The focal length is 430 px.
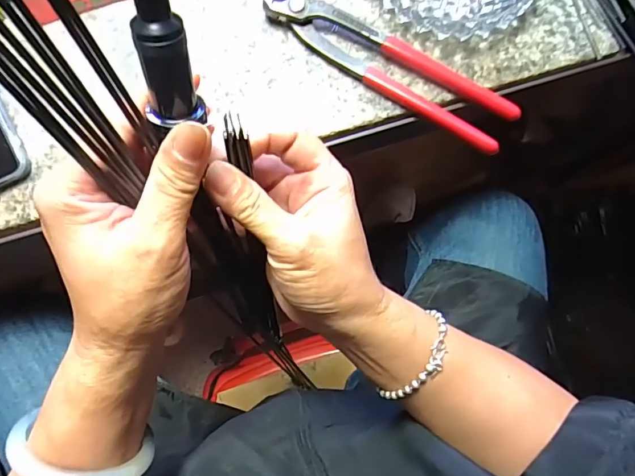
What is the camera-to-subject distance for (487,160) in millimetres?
1013

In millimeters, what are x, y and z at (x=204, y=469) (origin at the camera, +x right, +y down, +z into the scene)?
(-66, 136, 255)

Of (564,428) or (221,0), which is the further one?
(221,0)

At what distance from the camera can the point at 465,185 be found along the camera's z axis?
1057 mm

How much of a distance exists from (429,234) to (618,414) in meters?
0.28

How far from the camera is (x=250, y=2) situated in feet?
1.08

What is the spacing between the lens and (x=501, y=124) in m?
0.95

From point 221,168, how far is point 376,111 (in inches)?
6.26

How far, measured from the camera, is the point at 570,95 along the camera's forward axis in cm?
99.0

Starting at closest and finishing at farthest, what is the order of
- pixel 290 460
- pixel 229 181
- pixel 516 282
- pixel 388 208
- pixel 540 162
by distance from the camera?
pixel 229 181 → pixel 290 460 → pixel 516 282 → pixel 388 208 → pixel 540 162

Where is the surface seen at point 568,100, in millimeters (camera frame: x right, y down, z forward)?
(568, -312, 1003)

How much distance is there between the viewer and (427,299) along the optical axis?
1.452 ft

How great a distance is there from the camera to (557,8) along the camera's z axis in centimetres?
33.6

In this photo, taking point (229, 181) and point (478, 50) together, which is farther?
point (478, 50)

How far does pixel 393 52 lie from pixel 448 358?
8.57 inches

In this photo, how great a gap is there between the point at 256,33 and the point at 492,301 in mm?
323

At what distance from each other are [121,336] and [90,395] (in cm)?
3.4

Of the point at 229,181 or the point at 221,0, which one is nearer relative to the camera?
the point at 229,181

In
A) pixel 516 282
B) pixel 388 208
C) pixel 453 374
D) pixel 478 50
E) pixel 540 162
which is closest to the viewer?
pixel 453 374

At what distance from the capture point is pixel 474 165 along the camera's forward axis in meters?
1.03

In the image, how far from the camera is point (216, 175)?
19.6 cm

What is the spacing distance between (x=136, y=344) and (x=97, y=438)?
5.3cm

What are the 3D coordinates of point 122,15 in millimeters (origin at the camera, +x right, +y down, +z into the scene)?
(-150, -172, 327)
